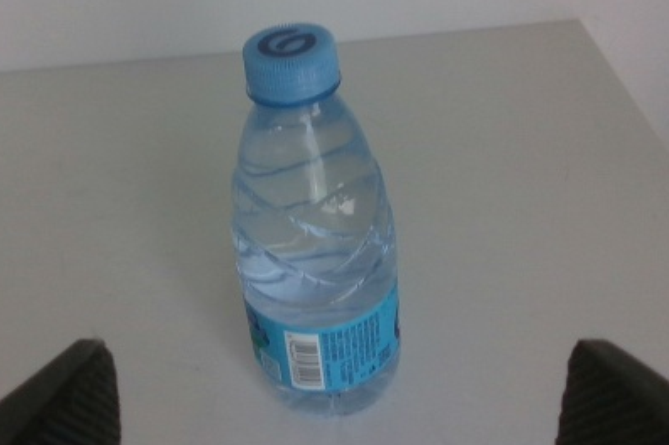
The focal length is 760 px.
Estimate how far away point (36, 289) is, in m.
0.41
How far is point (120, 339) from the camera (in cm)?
37.5
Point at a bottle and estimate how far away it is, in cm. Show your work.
Location: (314, 223)
Edge pixels: (230, 225), (391, 209)
Span in the image = √((391 − 230)² + (225 − 209)²) = 162 px
Real span ≈ 6.1 cm
Distance = focal length × real span / span in the image = 760 × 6.1 / 162 = 28.6 cm
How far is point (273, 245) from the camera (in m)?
0.27
